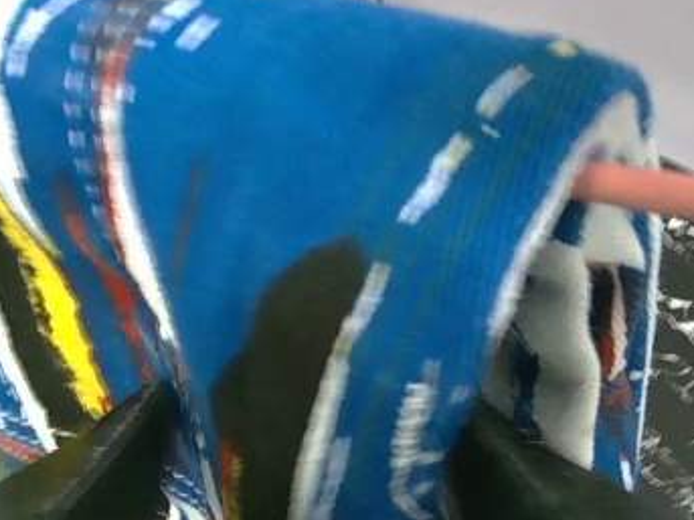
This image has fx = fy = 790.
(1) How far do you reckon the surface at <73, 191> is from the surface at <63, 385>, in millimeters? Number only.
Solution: 52
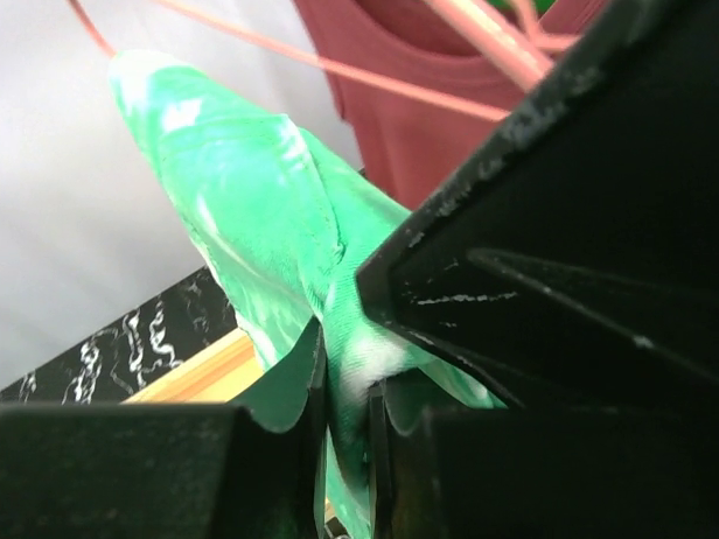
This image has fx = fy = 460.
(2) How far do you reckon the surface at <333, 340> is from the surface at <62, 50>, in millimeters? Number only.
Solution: 513
